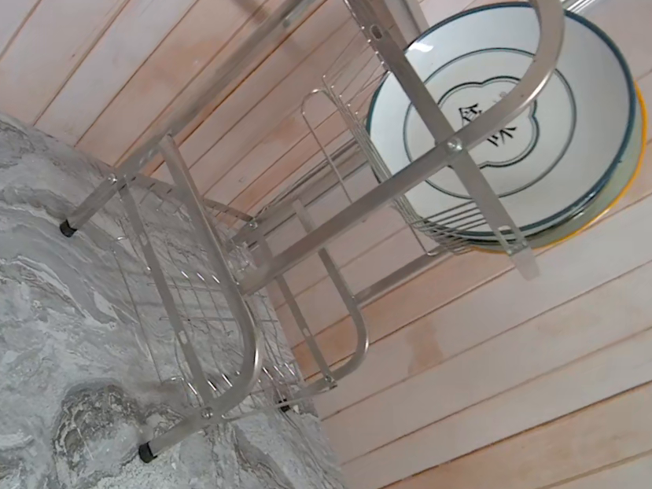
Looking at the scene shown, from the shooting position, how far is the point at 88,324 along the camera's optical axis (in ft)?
1.497

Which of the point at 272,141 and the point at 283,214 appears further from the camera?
the point at 283,214

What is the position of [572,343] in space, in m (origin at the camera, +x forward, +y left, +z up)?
(0.808, -0.300, -0.124)

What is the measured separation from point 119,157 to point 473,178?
1.547 ft

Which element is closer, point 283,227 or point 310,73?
point 310,73

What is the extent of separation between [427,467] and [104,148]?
2.035 feet

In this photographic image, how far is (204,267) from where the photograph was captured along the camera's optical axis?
73.6 centimetres

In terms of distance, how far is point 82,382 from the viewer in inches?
16.26

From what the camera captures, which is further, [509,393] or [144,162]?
[509,393]

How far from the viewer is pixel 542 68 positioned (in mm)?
371

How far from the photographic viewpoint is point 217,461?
527 mm

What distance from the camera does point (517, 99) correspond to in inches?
14.61

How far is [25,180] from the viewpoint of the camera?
0.482 meters

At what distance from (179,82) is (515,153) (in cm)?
36.5

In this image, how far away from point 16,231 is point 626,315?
0.737m

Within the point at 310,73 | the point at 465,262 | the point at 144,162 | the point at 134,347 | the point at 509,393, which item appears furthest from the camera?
the point at 465,262

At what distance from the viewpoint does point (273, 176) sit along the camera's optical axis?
2.970ft

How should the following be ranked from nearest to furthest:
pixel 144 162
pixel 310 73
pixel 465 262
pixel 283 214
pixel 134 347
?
pixel 144 162
pixel 134 347
pixel 310 73
pixel 465 262
pixel 283 214

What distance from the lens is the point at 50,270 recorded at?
448 mm

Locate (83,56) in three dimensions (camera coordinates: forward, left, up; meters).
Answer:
(0.536, 0.258, 0.191)

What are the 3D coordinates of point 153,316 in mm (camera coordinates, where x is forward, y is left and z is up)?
(562, 191, -75)

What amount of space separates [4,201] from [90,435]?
8.70 inches

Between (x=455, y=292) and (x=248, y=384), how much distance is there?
519 mm
